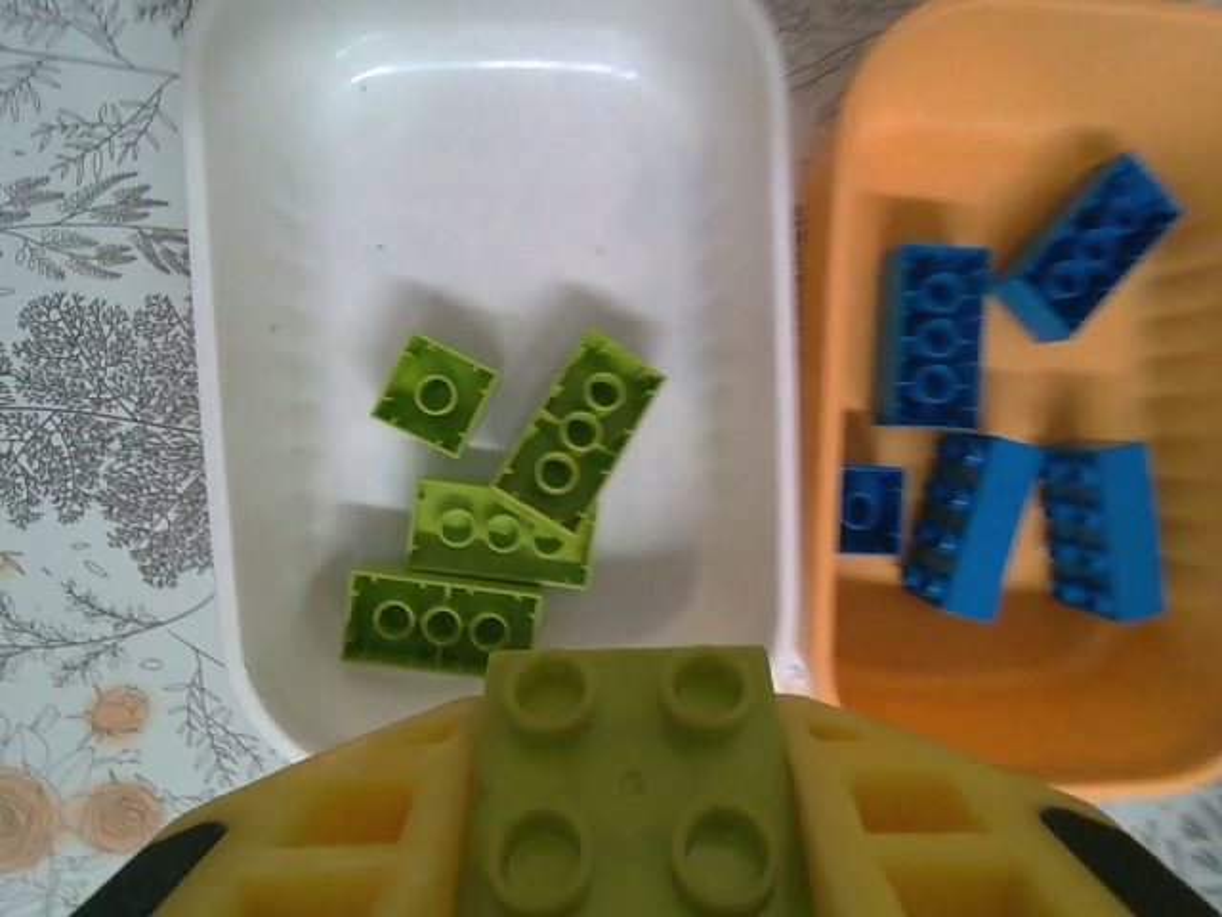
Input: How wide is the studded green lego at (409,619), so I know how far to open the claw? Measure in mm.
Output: The studded green lego at (409,619): about 32 mm.
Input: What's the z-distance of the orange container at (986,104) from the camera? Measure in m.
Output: Roughly 0.259 m from the viewpoint.
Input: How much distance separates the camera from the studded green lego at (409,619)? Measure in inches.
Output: I'd estimate 9.9 in.
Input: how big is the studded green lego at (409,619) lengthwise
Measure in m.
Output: close to 0.063 m
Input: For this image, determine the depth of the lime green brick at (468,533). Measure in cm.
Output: Its depth is about 25.8 cm.
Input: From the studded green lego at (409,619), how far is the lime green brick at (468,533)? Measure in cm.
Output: Close to 3.5 cm.
